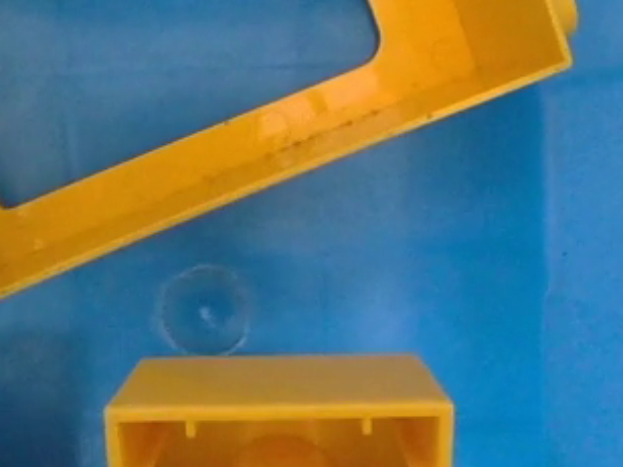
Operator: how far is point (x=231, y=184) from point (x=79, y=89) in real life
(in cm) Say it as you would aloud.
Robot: three centimetres
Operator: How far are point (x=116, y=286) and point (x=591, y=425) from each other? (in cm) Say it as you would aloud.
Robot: eight centimetres
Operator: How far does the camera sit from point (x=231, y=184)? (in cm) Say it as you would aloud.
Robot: twelve centimetres
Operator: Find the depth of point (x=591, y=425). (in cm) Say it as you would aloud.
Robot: thirteen centimetres
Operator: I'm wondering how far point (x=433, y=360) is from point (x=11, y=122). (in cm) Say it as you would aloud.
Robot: nine centimetres
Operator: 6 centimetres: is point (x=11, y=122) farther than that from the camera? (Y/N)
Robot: Y
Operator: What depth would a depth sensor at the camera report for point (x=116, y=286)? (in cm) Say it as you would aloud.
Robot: thirteen centimetres
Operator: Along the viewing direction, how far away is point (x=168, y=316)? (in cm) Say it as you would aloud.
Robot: fourteen centimetres
